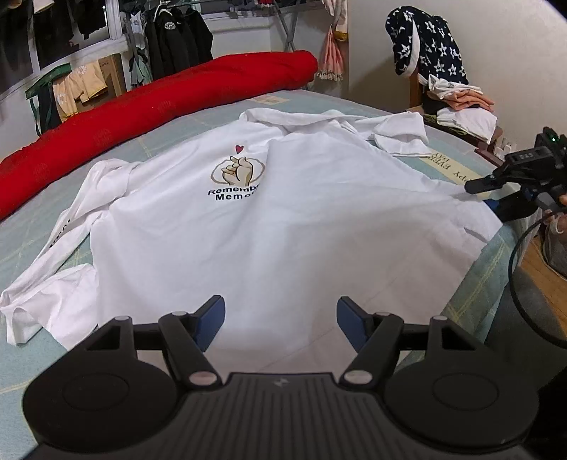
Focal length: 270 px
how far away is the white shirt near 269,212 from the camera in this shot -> about 10.8 inches
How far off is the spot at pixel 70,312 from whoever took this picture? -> about 7.4 inches
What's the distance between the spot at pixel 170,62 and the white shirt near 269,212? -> about 56.6 inches
